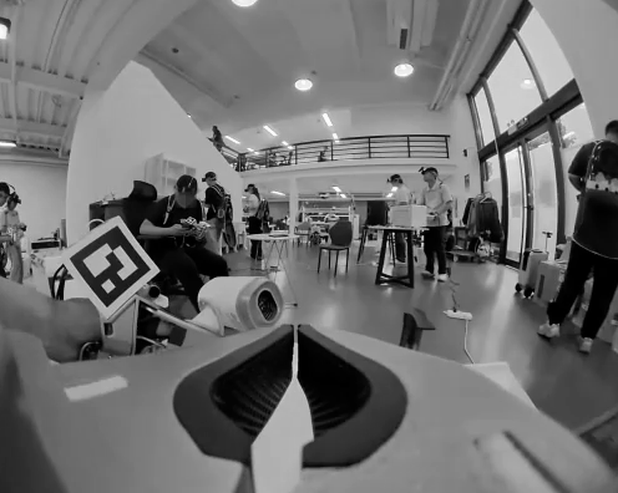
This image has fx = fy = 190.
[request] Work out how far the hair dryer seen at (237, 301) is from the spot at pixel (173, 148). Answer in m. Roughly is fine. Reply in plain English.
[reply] My estimate is 4.0m.
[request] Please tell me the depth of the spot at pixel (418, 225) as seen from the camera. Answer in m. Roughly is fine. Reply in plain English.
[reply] The depth is 2.0m.
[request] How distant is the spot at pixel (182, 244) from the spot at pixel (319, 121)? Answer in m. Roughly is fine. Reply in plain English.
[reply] Looks like 6.3m.
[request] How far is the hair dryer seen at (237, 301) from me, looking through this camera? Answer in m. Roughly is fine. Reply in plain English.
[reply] The hair dryer seen at (237, 301) sits about 0.2m away.
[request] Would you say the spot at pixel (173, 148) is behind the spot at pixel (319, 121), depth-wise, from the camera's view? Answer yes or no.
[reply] No.
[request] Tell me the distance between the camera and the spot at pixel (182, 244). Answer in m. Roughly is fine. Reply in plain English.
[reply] 1.4m.
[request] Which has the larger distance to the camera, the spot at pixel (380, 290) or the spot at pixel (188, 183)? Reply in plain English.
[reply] The spot at pixel (380, 290) sits farther back.
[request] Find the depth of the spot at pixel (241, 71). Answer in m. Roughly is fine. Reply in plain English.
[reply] Close to 4.1m.
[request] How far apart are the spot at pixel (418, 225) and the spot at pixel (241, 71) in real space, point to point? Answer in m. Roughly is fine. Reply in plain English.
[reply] I get 6.4m.
